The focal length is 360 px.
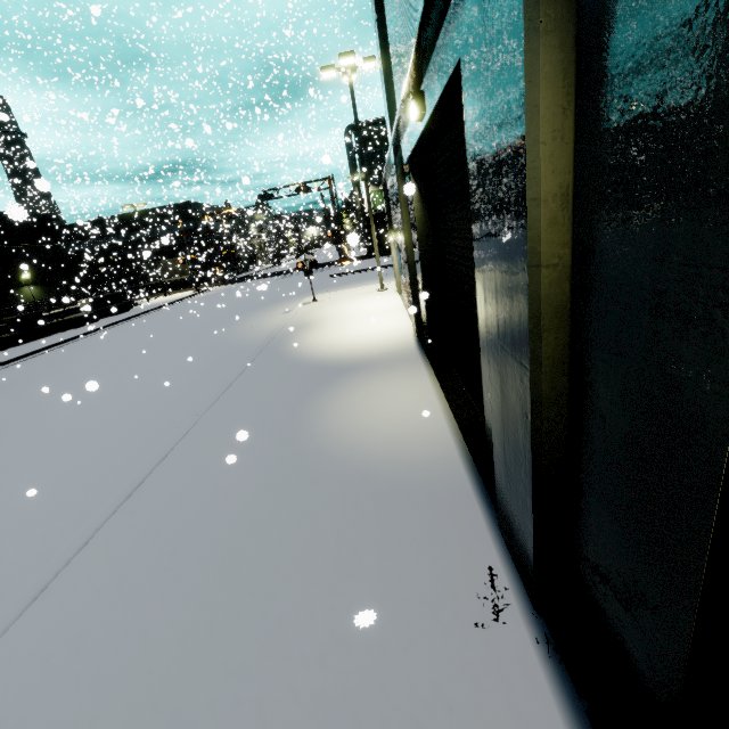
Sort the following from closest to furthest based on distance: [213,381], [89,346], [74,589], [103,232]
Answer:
[74,589]
[213,381]
[89,346]
[103,232]

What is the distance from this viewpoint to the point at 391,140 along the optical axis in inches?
327

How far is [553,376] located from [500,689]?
2.18 m

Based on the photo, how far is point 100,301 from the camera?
3117 centimetres

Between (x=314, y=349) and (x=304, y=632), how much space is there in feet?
28.1

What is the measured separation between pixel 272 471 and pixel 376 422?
73.5 inches

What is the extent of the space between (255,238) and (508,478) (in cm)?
7668

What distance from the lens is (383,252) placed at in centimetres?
4828

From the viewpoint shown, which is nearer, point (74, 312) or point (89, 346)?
point (89, 346)

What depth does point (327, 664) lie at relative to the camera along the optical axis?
281cm

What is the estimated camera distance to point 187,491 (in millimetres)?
5285

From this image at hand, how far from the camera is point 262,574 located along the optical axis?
3.69 m

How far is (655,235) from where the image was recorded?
135 cm

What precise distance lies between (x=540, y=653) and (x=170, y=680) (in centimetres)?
286

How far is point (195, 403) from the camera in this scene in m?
9.26

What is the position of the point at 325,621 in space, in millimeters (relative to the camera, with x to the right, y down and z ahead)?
(-337, 2201, 3123)

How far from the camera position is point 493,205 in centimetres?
240

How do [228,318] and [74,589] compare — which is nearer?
[74,589]

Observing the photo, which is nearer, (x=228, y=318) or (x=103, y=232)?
(x=228, y=318)

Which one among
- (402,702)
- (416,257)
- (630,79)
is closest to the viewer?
(630,79)

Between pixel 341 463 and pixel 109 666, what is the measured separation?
121 inches

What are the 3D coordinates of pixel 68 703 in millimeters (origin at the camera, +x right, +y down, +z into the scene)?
(-2325, 2666, 2867)

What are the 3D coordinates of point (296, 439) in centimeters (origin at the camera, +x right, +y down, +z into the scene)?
(-114, 126, 615)
